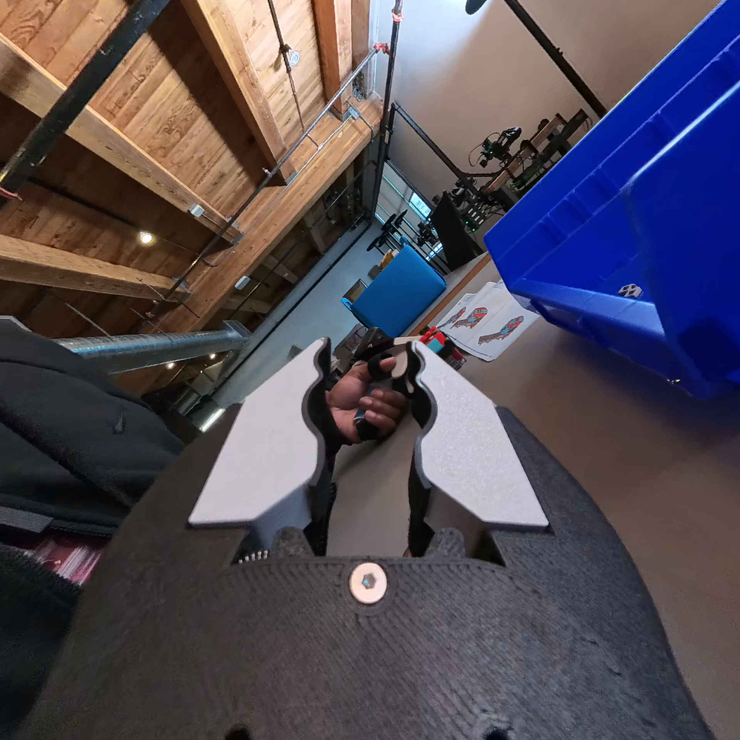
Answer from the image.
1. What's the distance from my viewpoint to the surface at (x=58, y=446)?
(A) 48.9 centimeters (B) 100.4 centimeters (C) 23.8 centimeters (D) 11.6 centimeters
C
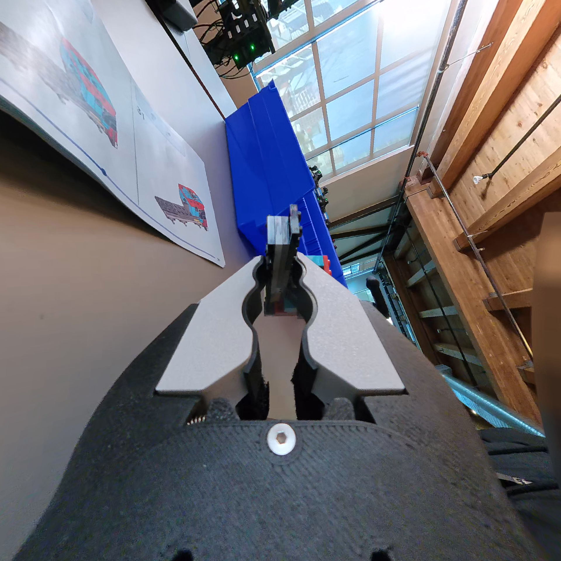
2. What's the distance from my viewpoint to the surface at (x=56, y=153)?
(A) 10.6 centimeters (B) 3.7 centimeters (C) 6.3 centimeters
A
